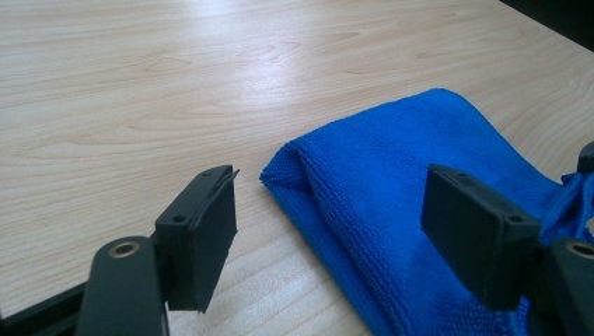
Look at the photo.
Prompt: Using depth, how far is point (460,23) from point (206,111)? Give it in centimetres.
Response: About 34.5 centimetres apart.

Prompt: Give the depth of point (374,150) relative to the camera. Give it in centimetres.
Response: The depth is 16.5 centimetres.

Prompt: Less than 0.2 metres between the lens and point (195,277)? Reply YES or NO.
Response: YES

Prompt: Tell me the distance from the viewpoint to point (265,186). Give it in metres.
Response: Estimated at 0.160 metres.

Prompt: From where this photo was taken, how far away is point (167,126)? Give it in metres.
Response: The camera is 0.183 metres from point (167,126).

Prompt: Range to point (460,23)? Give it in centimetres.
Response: About 37.3 centimetres.

